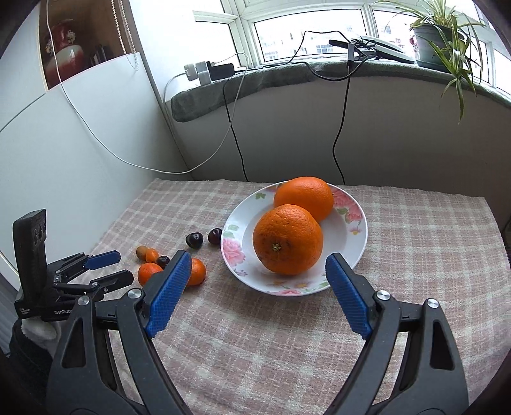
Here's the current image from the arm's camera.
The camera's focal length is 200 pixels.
To make the centring error on the white floral plate at (x=345, y=228) worse, should the camera be rotated left or right? Answer: left
Turn this picture through a half turn: is the white floral plate at (x=345, y=228) then on the right or left of it? Answer: left
